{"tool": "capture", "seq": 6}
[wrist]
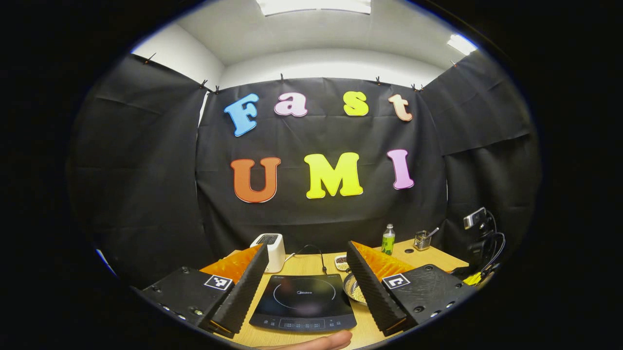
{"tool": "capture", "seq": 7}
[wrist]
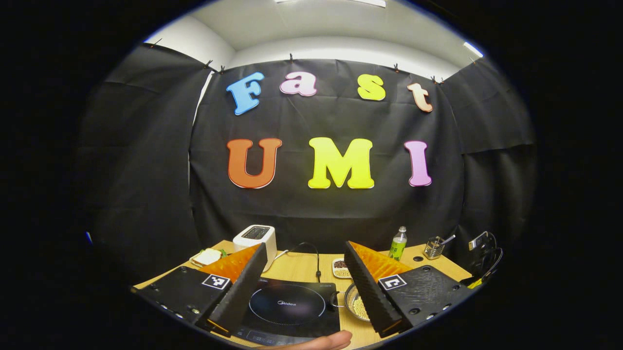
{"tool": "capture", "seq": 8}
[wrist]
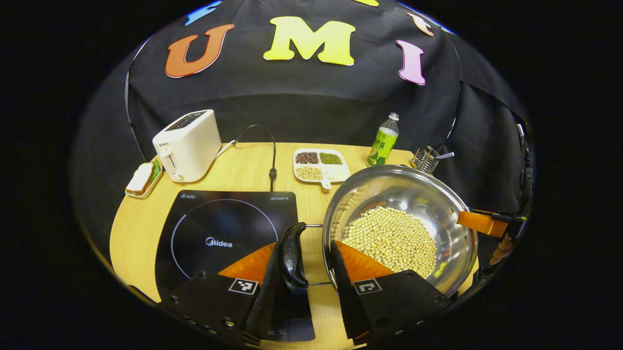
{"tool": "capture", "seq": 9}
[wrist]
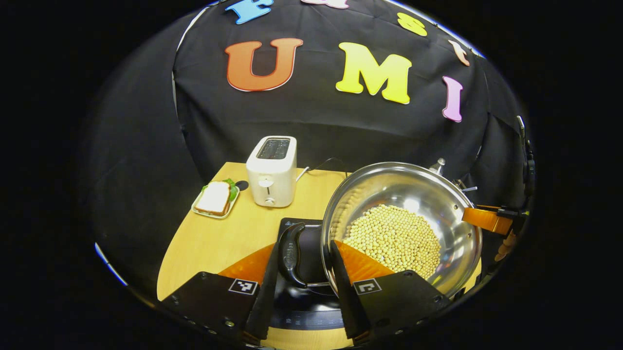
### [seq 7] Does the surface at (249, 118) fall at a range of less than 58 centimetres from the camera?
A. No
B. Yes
A.

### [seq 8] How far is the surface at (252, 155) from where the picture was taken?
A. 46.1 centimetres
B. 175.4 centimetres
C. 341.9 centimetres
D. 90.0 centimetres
A.

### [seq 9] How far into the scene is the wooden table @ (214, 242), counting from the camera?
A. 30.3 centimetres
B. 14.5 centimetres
A.

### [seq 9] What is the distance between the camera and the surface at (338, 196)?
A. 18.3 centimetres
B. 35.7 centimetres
A.

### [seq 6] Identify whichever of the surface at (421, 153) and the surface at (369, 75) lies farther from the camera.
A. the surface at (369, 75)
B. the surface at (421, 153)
A.

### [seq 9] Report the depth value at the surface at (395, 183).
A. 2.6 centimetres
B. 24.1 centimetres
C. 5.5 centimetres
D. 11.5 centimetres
B.

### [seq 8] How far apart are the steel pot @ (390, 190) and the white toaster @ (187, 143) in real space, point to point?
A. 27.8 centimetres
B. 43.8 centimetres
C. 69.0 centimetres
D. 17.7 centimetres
B.

